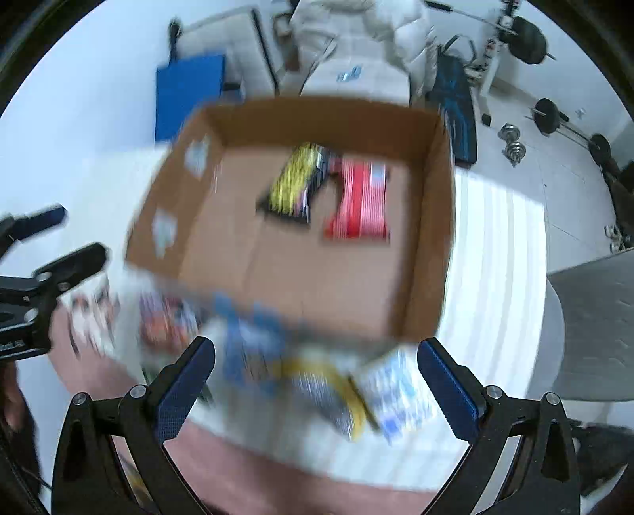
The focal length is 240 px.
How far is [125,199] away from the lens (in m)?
0.352

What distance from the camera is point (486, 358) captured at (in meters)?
0.219

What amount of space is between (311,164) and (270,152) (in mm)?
70

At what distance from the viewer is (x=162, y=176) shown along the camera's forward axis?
9.52 inches

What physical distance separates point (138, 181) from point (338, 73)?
31.79 inches

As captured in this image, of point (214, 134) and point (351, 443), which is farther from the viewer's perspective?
point (214, 134)

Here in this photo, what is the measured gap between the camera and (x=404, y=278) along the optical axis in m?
0.253

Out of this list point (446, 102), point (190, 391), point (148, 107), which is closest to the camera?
point (190, 391)

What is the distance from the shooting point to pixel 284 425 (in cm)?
23.4

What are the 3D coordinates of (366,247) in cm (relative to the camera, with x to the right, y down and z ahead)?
(5.0, -2.0, 26.4)

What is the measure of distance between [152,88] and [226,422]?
102.4 centimetres

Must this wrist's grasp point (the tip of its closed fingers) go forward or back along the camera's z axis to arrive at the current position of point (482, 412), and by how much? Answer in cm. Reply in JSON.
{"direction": "back", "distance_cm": 7.7}

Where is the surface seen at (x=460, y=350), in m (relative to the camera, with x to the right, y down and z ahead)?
(0.154, 0.094, 0.227)

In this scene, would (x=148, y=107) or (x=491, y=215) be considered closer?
(x=491, y=215)

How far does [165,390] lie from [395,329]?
227 millimetres

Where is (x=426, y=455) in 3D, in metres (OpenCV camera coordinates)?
(0.124, 0.222, 0.201)

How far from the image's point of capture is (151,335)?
0.246 metres

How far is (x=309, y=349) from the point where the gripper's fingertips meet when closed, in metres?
0.133

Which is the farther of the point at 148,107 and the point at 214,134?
the point at 148,107

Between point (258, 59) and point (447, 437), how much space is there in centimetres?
104.1

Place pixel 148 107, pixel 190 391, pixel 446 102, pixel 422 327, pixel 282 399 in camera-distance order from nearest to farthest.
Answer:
pixel 190 391, pixel 422 327, pixel 282 399, pixel 148 107, pixel 446 102

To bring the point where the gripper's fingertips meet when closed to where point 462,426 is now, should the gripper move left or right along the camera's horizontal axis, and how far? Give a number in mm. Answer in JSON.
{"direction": "right", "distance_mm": 46}

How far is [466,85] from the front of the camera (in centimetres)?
90.1

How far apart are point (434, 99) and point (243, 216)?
1203 mm

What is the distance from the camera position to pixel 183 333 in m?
0.254

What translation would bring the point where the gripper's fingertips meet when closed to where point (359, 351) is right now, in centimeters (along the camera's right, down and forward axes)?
(4.0, 5.4, 11.6)

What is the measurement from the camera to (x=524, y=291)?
0.227 meters
